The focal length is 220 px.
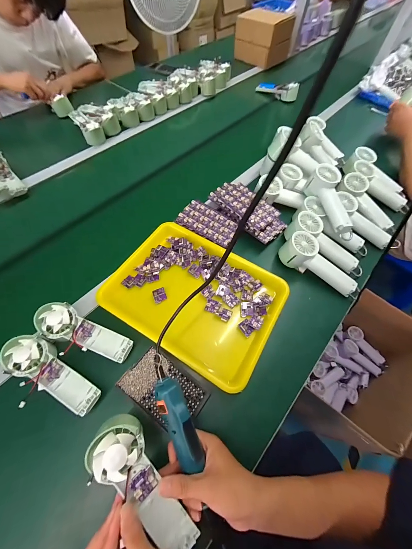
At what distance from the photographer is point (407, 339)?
31.23 inches

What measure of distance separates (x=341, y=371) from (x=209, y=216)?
35.41 inches

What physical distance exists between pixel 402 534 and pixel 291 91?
1.19 m

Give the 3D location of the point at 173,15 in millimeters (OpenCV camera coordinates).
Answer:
(-151, -1216, 1032)

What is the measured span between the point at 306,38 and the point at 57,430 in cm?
185.6

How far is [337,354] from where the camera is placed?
975 mm

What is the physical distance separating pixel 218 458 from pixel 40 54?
1331mm

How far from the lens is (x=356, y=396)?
912 millimetres

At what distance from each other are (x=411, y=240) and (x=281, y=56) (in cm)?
106.2

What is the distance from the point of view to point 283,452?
41.3 cm

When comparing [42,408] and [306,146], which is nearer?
[42,408]

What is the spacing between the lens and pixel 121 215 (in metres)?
0.58

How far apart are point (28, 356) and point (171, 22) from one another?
1.52 metres

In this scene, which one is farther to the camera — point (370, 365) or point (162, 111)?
point (370, 365)

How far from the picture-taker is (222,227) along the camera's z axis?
1.732ft

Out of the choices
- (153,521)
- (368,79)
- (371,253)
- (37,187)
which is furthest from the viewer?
(368,79)

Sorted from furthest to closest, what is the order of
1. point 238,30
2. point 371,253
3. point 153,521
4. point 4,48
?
point 238,30, point 4,48, point 371,253, point 153,521

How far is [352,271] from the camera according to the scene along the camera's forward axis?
503 millimetres

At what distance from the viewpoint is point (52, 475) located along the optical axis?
416mm

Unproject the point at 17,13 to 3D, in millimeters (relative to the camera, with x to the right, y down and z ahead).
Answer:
(-571, -793, 669)

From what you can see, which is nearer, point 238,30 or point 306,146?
point 306,146

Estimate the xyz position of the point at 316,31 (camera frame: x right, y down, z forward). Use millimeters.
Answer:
(576, -1270, 1152)

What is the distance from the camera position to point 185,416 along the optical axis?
0.29 meters
